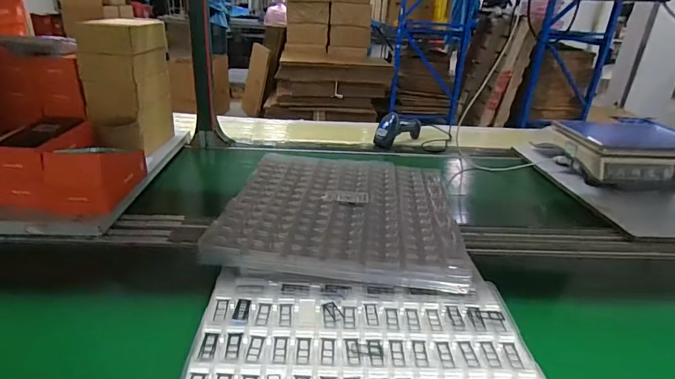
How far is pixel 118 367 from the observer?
84.2 cm

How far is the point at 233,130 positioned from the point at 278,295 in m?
0.826

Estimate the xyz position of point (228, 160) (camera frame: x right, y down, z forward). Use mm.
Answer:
(-312, -82, 1192)

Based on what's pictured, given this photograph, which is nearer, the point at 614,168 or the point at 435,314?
the point at 435,314

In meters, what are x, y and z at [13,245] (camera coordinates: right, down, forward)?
(-0.479, 0.084, 0.615)

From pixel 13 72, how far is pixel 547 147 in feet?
4.516

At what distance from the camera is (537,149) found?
122.6 cm

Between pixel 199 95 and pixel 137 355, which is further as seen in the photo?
pixel 199 95

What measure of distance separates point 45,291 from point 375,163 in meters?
0.677

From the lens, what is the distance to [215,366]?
0.456 metres

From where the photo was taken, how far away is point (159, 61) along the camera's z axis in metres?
1.025

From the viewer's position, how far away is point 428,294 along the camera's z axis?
0.584m

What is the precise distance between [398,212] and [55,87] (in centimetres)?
77.5

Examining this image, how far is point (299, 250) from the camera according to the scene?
0.610m

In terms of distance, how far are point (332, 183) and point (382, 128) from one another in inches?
19.57

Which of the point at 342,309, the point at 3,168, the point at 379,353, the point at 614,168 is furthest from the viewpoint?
the point at 614,168

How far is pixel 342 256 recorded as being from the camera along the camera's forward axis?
607 millimetres

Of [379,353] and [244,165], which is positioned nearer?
[379,353]

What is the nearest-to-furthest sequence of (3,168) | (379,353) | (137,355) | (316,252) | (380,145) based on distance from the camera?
(379,353) < (316,252) < (3,168) < (137,355) < (380,145)

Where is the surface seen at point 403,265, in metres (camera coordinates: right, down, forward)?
(0.094, 0.107, 0.588)

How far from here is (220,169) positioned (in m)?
1.198

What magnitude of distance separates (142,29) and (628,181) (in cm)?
118.1

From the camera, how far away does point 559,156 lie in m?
1.142
